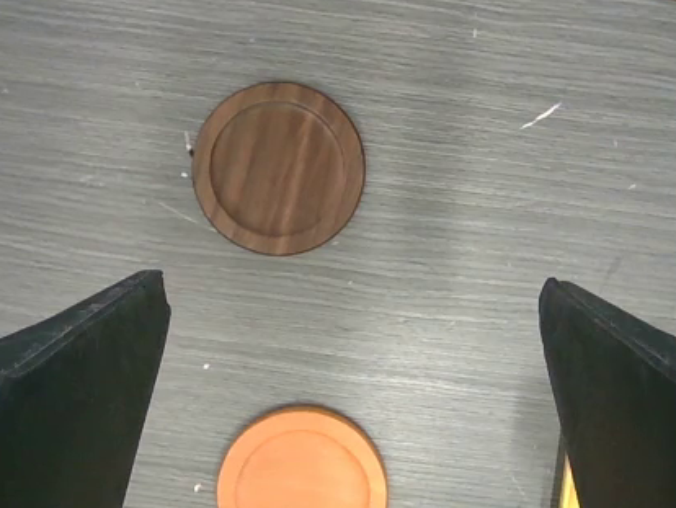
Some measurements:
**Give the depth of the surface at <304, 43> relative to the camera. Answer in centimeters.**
Approx. 33.1 cm

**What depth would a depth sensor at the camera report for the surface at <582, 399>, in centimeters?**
Approx. 12.2 cm

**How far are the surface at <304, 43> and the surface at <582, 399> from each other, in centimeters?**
Approx. 25.9 cm

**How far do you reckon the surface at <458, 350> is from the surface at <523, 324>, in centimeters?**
Approx. 3.7 cm

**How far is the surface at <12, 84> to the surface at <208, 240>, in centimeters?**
Approx. 13.2 cm

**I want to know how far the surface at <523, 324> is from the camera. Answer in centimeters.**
Approx. 33.8 cm

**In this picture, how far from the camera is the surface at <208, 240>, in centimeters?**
Approx. 34.0 cm

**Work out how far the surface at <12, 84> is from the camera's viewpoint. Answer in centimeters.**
Approx. 33.6 cm

